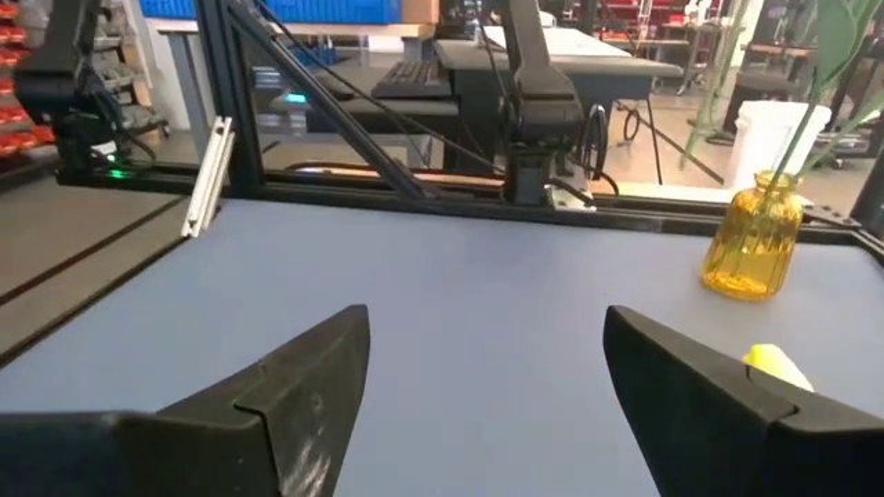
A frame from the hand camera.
Does the vase at (756, 236) appear on the right-hand side relative to the gripper? Yes
Tell me the along-axis distance from the gripper's tips to the vase at (756, 236). Answer in centimeters. Tell me briefly. About 27.0 centimetres.
